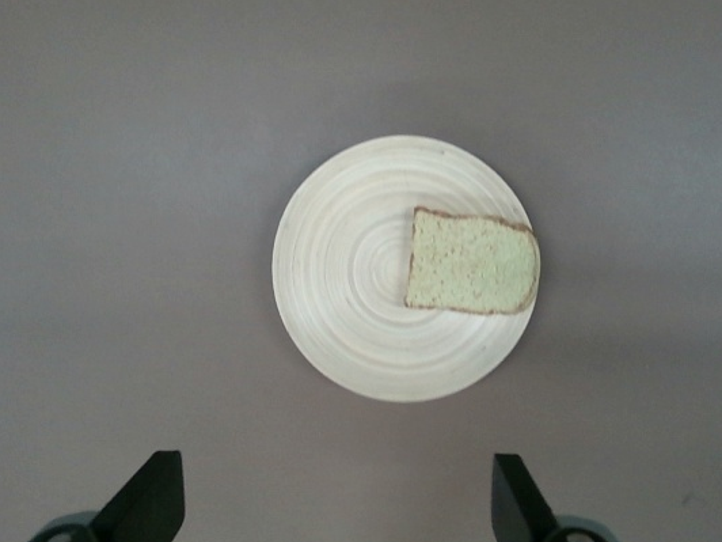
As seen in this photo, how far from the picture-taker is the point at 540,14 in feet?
1.921

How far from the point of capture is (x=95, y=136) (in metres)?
0.654

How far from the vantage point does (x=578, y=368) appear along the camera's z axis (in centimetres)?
62.7

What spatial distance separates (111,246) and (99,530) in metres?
0.617

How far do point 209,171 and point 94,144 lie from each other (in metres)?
0.149

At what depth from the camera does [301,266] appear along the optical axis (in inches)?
24.48

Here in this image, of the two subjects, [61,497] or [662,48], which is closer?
[662,48]

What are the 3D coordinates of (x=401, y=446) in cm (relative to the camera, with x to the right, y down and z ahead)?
(5.1, 22.3, 66.1)

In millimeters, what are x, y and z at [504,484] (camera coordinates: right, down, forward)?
(37, 55, 134)

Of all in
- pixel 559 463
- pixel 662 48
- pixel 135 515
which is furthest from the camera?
pixel 559 463

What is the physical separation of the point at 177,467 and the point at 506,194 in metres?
0.504

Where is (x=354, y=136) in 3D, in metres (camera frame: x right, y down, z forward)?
(-0.007, -0.158, 0.627)

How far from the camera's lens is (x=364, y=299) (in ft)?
2.064

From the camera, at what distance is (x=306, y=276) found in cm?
62.4

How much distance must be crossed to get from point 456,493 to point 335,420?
180mm

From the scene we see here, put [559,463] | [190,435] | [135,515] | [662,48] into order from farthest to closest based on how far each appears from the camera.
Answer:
[190,435], [559,463], [662,48], [135,515]

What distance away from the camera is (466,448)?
0.653 m

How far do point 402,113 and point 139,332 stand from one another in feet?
1.406

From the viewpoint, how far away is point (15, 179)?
2.202 ft

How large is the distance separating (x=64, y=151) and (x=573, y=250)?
2.075 ft

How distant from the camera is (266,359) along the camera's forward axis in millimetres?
667

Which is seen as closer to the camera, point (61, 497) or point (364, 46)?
point (364, 46)

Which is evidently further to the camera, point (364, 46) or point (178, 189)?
point (178, 189)
